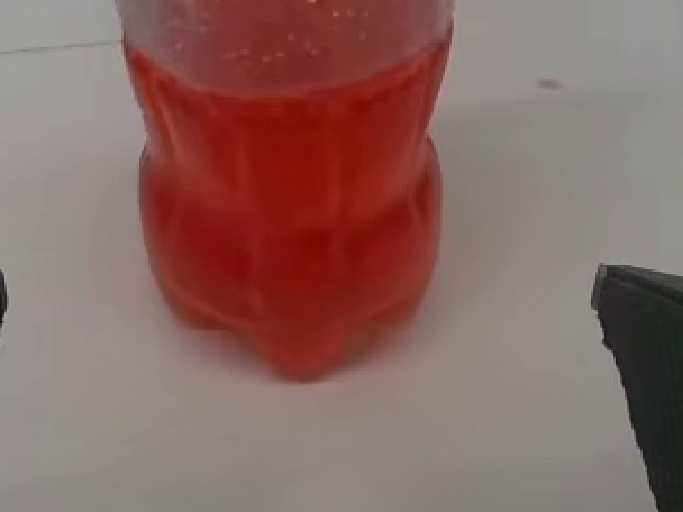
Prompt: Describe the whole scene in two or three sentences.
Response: A clear plastic bottle partly filled with red liquid stands on a pale surface, with its top cut off by the frame. A dark ridged gripper finger shows at the lower right, and a bit of another dark part shows at the left edge. There is also a small reddish mark on the surface at the upper right.

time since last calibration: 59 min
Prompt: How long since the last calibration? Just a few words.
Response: 59 minutes

Prompt: So how far away from us is the red drink at (286, 185) in this picture in cm?
Response: I'd estimate 15.5 cm.

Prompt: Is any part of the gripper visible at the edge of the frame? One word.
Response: Yes

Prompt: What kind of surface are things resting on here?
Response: A plain, whitish, flat surface.

Prompt: distance camera the point at (625, 302)
Answer in cm.
Response: I'd estimate 10.2 cm.

Prompt: What distance is the point at (246, 293) from the camera at in cm?
Response: It's 17.2 cm away.

Prompt: Distance of the point at (180, 236) from the lens in cm?
Response: Roughly 17.3 cm.

